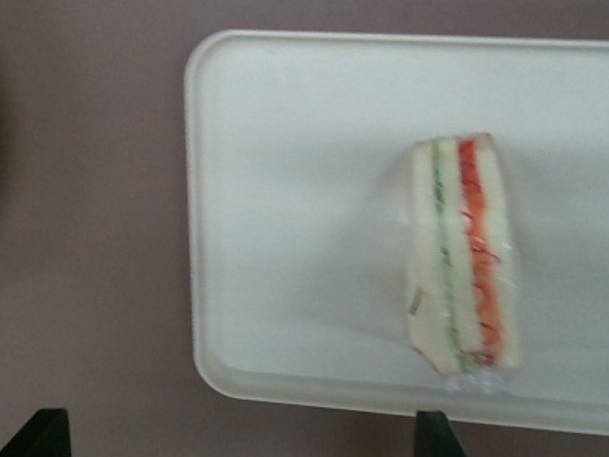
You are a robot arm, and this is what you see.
1. Tell me if the point at 39,364 is farther away than the point at 431,39. Yes or no?
Yes
2. Quick one: depth of the point at 386,409? Round it. Answer in a sentence.
The distance from the camera to the point at 386,409 is 44 cm.
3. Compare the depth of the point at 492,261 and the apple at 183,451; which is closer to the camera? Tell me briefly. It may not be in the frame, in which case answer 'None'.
None
4. Distance of the tray at 287,237 from the lens? Round it. Answer in a sentence. It may not be in the frame, in which case answer 'None'.
The camera is separated from the tray at 287,237 by 41 cm.
